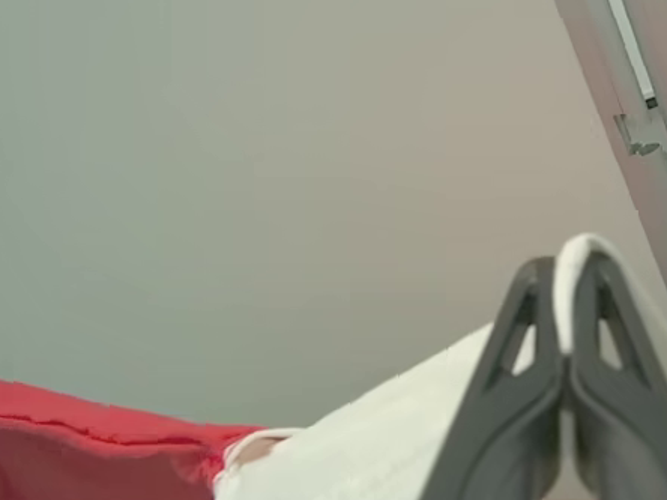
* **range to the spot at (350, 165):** 67.1 cm.
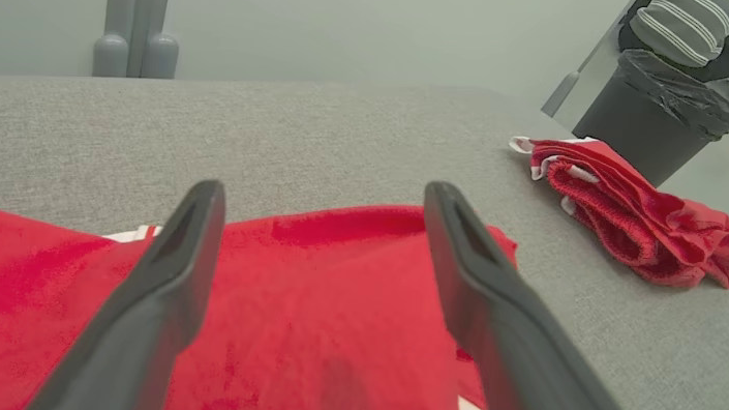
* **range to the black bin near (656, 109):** 115.2 cm.
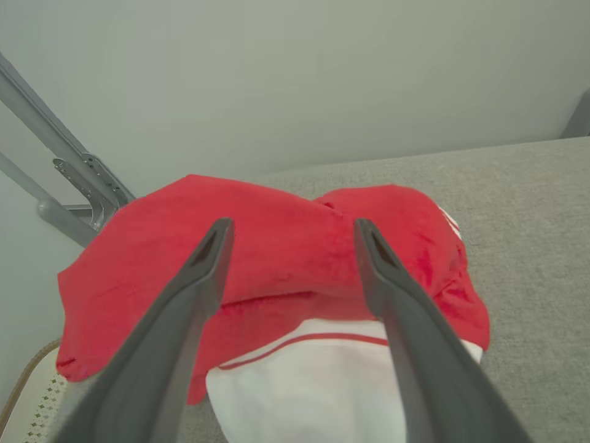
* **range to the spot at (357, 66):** 45.4 cm.
